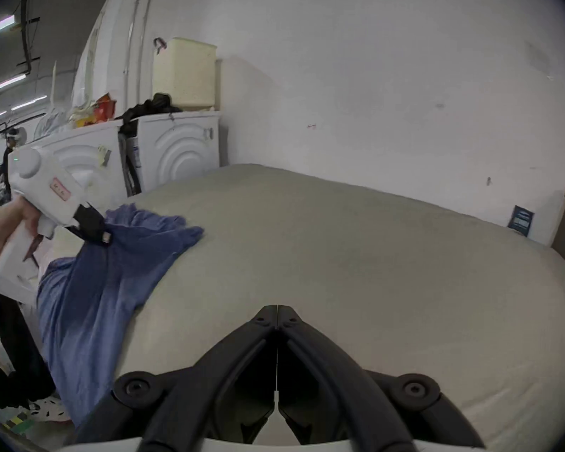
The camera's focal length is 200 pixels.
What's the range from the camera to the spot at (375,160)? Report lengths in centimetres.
89.9 cm.
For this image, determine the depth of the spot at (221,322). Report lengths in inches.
10.5 in.
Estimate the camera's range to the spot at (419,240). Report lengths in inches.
19.1 in.
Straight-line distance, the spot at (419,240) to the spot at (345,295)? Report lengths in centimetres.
33.3 cm.
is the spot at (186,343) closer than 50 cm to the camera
Yes.
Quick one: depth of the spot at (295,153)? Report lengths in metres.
1.106 m.
